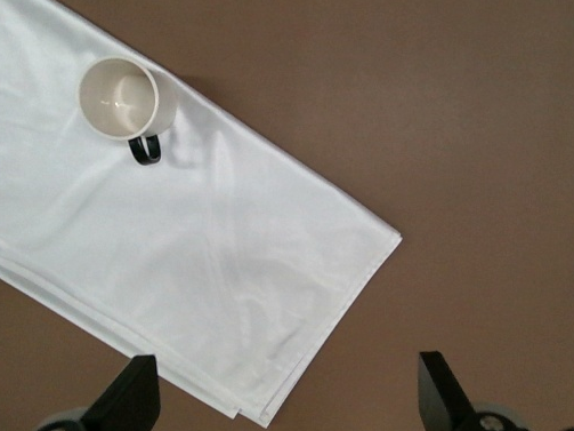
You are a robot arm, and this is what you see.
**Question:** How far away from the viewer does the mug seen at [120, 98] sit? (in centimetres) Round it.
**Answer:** 59

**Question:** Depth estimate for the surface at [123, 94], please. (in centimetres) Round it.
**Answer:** 59

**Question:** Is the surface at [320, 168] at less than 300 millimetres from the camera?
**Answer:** no

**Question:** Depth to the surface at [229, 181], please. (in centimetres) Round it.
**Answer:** 59

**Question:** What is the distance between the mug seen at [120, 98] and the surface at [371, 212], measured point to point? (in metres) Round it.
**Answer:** 0.36

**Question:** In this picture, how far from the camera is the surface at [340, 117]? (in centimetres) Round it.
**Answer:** 57

